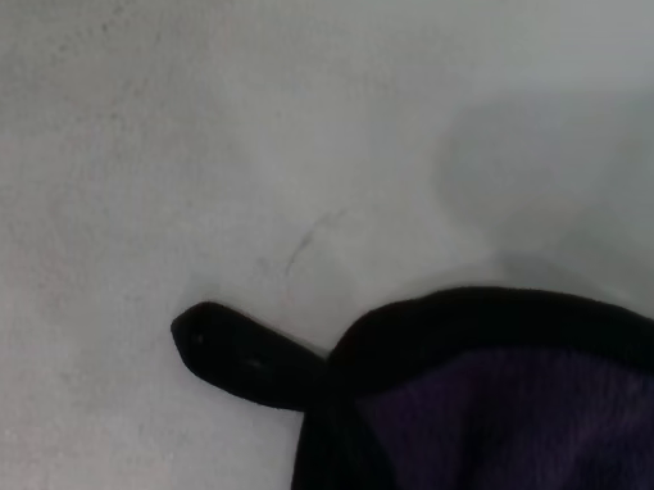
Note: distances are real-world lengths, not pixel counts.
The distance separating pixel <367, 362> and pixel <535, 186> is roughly 6.5 cm.
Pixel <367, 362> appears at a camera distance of 19.2 cm.
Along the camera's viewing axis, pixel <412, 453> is 18.9 cm out.
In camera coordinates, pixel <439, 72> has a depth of 20.8 cm.
